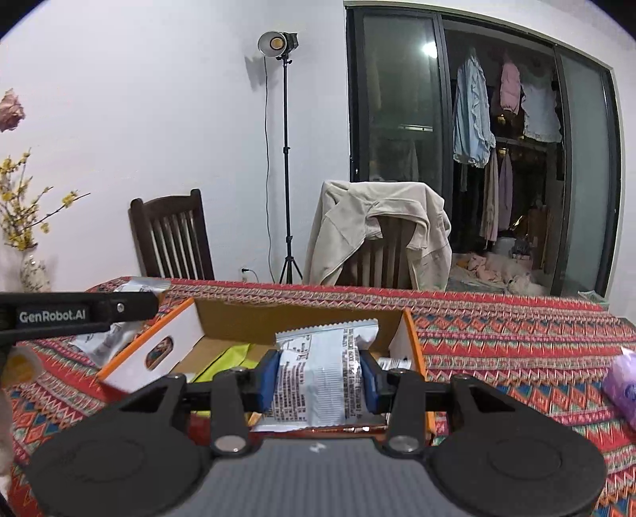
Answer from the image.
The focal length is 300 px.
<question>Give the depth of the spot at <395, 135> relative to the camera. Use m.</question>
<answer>Approximately 1.76 metres.</answer>
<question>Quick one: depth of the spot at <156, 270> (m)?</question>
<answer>0.89 metres from the camera.</answer>
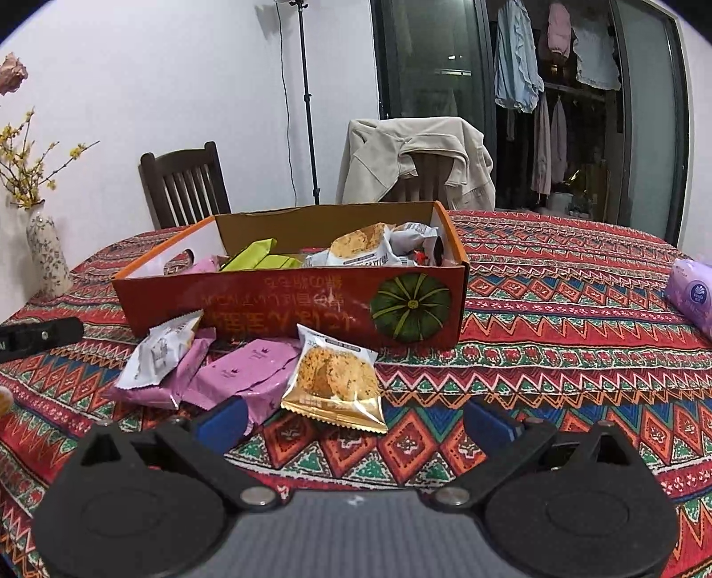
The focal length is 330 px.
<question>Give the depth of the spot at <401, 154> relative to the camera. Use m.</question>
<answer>Approximately 1.06 metres.</answer>
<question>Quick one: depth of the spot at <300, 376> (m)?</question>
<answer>0.19 metres from the camera.</answer>
